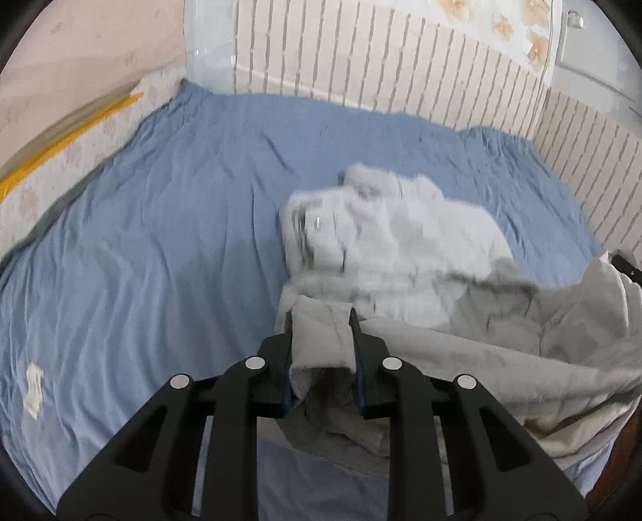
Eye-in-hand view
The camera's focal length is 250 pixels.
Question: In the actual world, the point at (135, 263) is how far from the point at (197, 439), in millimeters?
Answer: ~334 millimeters

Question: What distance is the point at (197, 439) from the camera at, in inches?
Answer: ~2 inches

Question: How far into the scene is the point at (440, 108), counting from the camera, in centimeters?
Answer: ~98 centimeters

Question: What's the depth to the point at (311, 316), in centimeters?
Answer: ~11 centimeters

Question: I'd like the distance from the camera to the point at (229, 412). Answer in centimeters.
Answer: ~5 centimeters

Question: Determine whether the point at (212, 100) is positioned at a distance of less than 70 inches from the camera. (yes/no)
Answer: yes

